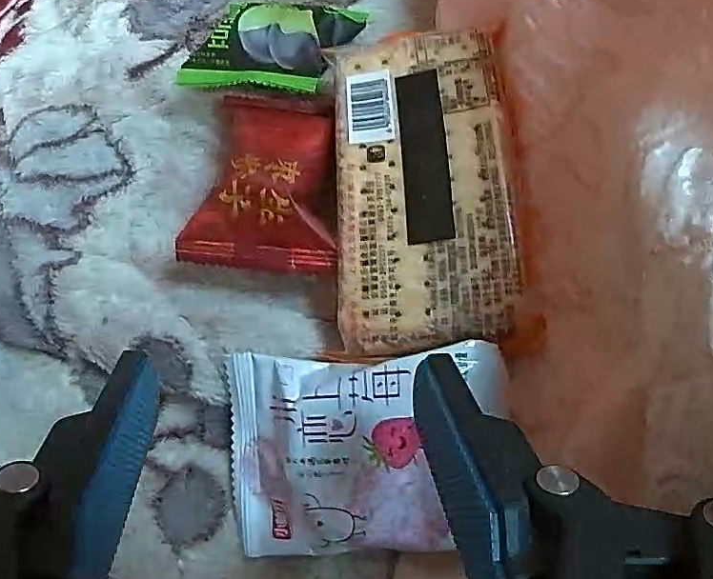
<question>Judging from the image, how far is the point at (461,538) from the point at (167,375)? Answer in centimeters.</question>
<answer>Looks like 12.3 centimeters.</answer>
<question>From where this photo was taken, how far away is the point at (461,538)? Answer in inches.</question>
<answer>3.3 inches.</answer>
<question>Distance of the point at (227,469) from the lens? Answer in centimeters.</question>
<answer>17.6 centimeters from the camera.</answer>
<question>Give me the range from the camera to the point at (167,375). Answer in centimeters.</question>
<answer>Looks like 17.9 centimeters.</answer>
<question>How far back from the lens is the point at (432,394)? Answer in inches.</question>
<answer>It's 4.3 inches away.</answer>
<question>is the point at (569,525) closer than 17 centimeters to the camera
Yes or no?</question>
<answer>yes</answer>
